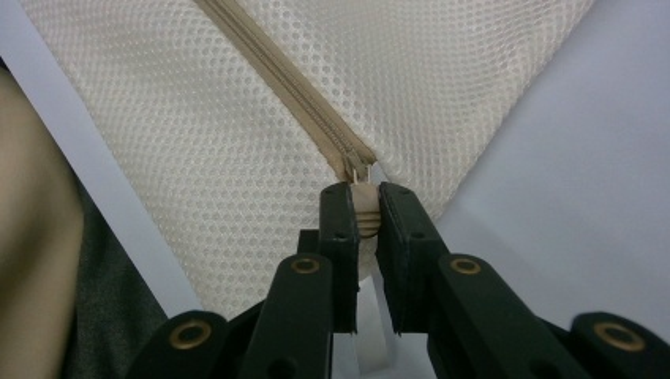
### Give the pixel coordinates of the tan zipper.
(286,87)

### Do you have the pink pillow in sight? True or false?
false

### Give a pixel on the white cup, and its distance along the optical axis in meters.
This photo doesn't show any white cup.

